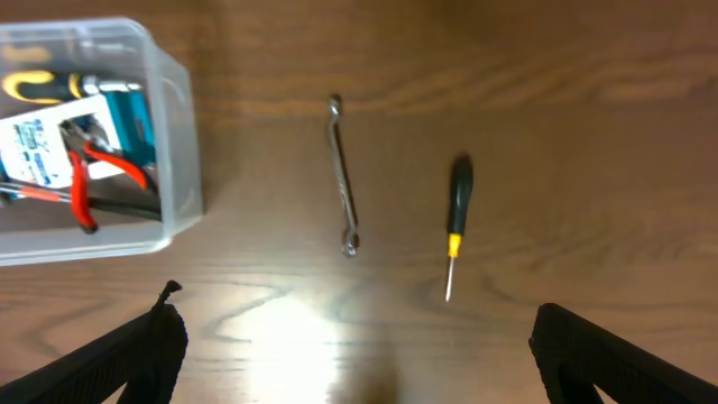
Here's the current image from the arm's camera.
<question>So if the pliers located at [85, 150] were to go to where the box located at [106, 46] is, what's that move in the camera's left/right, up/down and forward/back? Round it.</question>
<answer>2 inches to the right, 3 inches up, 2 inches back.</answer>
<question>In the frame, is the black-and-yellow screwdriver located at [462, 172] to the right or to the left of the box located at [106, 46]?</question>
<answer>Right.</answer>
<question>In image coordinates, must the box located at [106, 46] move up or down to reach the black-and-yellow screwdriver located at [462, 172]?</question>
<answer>Down.</answer>
